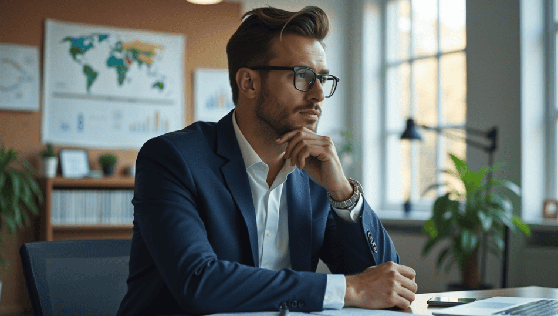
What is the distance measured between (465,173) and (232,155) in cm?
272

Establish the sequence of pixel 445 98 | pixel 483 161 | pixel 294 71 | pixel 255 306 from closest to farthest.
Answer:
pixel 255 306 → pixel 294 71 → pixel 483 161 → pixel 445 98

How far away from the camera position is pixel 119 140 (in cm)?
525

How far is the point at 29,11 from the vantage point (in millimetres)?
4938

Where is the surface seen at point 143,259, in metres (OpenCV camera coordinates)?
(-0.36, 0.27, 1.50)

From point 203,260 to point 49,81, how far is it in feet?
14.0

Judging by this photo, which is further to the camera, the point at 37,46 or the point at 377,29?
the point at 377,29

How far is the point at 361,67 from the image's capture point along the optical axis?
19.9ft

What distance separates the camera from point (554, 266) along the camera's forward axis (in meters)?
3.96

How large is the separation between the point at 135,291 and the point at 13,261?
12.9 feet

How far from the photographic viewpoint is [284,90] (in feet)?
5.60

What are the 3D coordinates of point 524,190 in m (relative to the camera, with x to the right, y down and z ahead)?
(1.87, 0.25, 4.27)

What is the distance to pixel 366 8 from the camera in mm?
6067

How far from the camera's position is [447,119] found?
17.6 feet

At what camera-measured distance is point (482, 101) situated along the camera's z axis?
4.64m

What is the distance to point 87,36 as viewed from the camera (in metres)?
5.14

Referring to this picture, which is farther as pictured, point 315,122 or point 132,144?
point 132,144

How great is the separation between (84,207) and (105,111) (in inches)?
36.2

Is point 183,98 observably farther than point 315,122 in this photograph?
Yes

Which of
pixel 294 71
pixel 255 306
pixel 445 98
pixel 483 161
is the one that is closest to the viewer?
pixel 255 306

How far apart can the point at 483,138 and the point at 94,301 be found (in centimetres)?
381

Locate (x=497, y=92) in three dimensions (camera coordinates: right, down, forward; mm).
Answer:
(1757, -526, 4506)

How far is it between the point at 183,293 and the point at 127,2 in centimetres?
464
